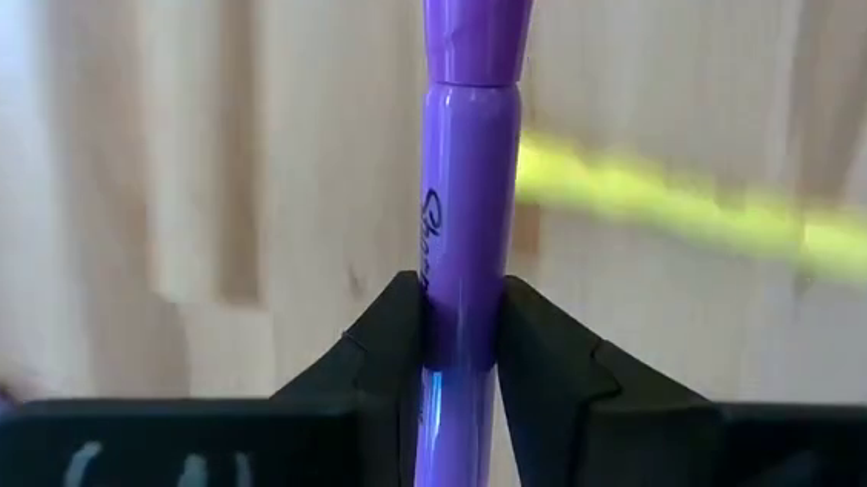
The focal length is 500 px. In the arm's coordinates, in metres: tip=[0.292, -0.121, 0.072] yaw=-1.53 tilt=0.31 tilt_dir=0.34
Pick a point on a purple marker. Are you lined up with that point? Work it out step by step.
Purple marker: pixel (471, 165)
Where the gripper would land: (466, 302)
Offset right in the picture ≈ 0.001 m
Offset up in the picture ≈ 0.028 m
Picture right, in the arm's axes = (cos(yaw), sin(yaw)) = (cos(-1.53), sin(-1.53)) = (0.041, -0.999)
Picture up, in the arm's axes = (-sin(yaw), cos(yaw)) = (0.999, 0.041)
Move = offset right × picture right + offset up × picture up = 0.001 × (0.041, -0.999) + 0.028 × (0.999, 0.041) = (0.028, 0.000) m
Goal = tip + move = (0.292, -0.121) + (0.028, 0.000) = (0.320, -0.121) m
Distance to move = √(0.028² + 0.000²) = 0.028 m
Lined up (within 0.02 m)? 0.028 ≥ 0.02, so no
